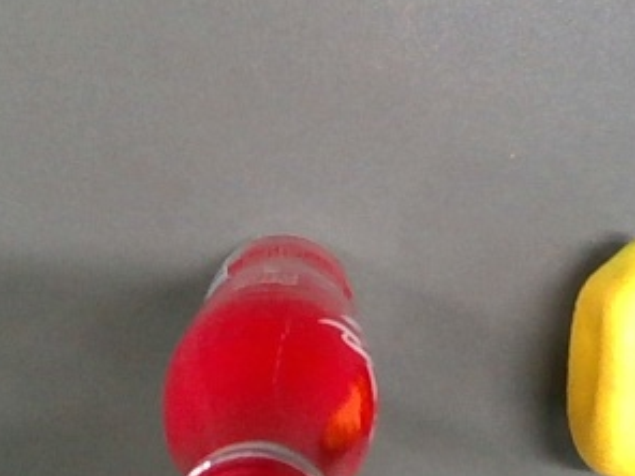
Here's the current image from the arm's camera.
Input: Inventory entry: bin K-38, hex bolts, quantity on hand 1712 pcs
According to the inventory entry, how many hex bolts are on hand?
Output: 1712 pcs
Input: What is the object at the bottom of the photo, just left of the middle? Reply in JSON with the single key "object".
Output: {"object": "bottle"}
Input: Estimate the camera's range to the spot at x=500, y=444.
Output: 12.6 inches
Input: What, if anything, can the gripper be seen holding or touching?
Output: Nothing that can be seen
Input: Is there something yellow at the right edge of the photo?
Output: Yes, there is
Input: What's the z-distance of the spot at x=382, y=121 from the camera?
Output: 11.8 inches
Input: Give me the range from the camera to the spot at x=256, y=142.
Output: 11.8 inches
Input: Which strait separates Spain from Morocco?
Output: The Strait of Gibraltar
Input: Tell me: the coke bottle at pixel x=267, y=427 or the spot at x=370, y=140, which is nearer the camera?
Output: the coke bottle at pixel x=267, y=427
